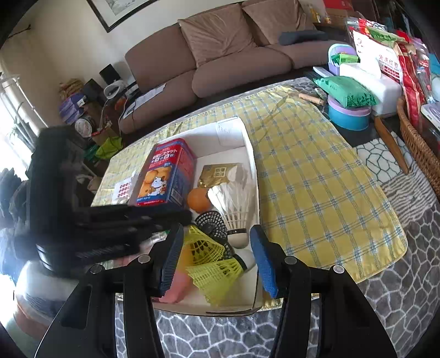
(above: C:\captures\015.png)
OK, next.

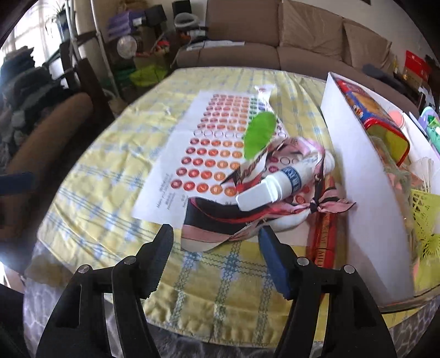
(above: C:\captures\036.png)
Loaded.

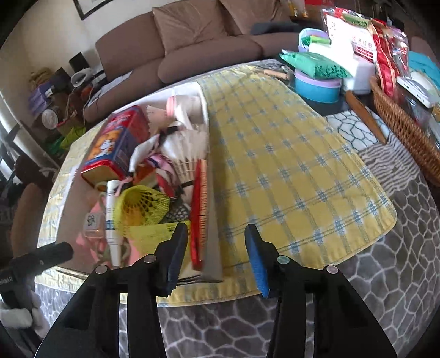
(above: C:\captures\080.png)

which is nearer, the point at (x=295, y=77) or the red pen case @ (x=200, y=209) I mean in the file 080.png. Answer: The red pen case @ (x=200, y=209)
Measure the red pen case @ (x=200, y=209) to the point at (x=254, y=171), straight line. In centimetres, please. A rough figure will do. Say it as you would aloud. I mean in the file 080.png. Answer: Ten centimetres
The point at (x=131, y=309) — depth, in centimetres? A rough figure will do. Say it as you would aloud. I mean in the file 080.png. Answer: Four centimetres
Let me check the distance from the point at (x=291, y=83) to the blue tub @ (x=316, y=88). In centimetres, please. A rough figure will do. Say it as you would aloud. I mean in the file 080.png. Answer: Nine centimetres
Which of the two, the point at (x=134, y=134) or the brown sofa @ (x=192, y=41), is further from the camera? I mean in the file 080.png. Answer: The brown sofa @ (x=192, y=41)
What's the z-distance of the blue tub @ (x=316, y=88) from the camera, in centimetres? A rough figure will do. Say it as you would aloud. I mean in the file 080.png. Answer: Twenty-five centimetres
